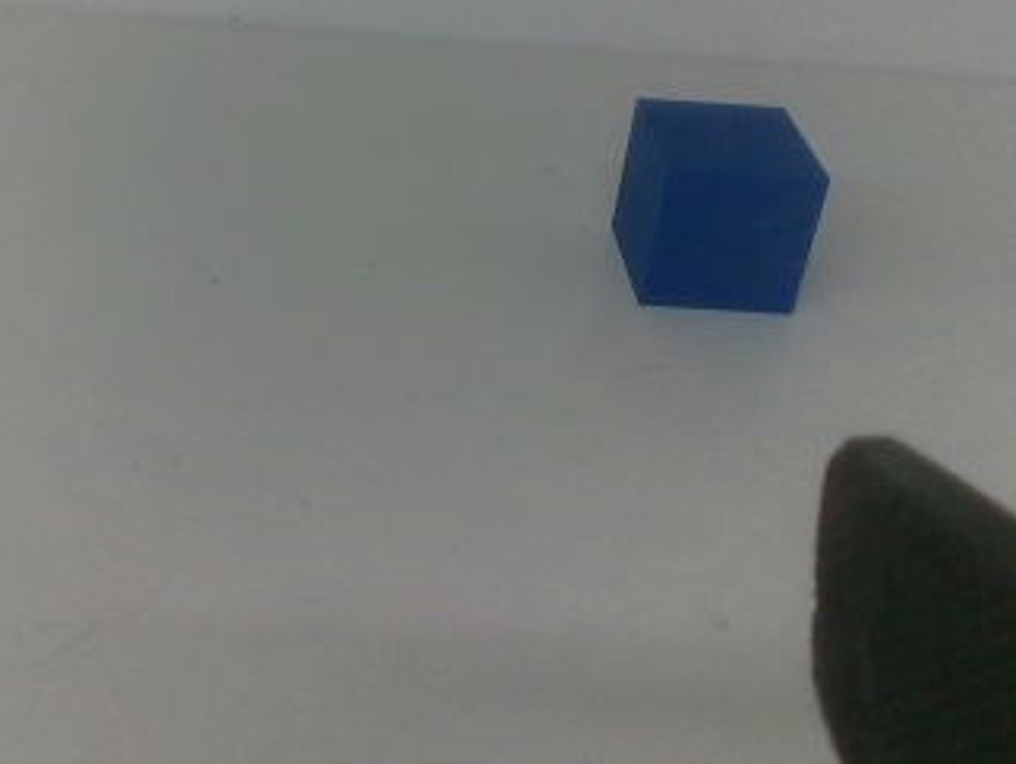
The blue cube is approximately 6.4cm in width.
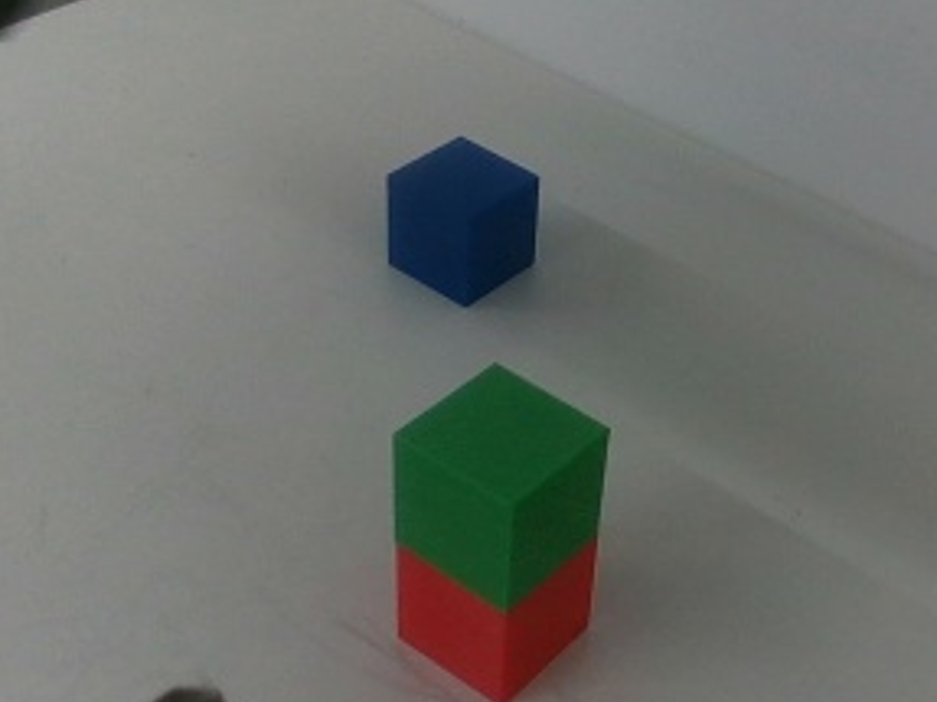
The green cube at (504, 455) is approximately 7.5cm in width.
